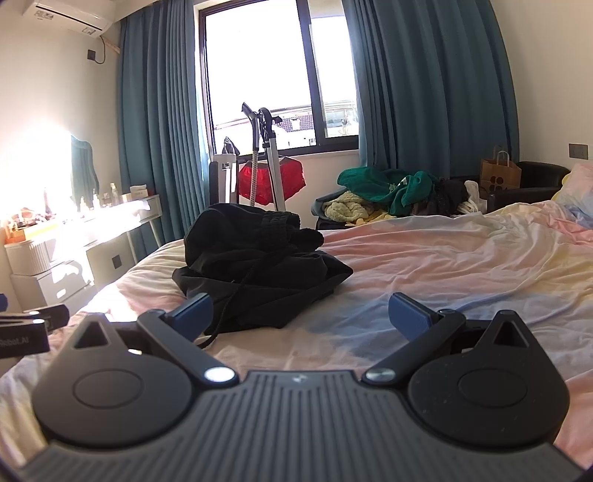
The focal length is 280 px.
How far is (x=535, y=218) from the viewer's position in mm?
643

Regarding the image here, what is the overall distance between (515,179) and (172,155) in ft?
7.84

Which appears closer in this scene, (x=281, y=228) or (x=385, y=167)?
(x=281, y=228)

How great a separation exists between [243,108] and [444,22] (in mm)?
1649

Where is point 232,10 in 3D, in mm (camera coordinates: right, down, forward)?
(-593, -1878, 1750)

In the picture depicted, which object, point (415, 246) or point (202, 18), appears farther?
point (202, 18)

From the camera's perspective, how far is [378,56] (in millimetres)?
1540

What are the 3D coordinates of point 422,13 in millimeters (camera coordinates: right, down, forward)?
(871, -1571, 1402)

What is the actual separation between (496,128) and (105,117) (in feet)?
9.94

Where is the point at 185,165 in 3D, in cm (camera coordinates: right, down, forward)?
(-85.2, -47.2, 185.0)

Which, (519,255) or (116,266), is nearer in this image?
(519,255)

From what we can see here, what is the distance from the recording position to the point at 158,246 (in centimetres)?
196.3

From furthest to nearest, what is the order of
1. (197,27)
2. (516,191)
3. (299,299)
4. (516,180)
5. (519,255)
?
(197,27)
(516,180)
(516,191)
(519,255)
(299,299)

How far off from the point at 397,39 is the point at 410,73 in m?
0.28

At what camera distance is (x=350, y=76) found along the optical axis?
1.78 meters

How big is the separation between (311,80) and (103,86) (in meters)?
1.69

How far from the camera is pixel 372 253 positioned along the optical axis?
0.62m

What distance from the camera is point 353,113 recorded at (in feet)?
6.12

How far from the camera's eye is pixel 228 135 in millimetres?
2083

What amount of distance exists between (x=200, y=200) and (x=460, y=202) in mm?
1684

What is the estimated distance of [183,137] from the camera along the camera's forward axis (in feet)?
5.91

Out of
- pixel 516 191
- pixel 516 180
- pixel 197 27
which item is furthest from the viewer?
pixel 197 27

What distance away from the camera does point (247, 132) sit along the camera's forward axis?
2.06m
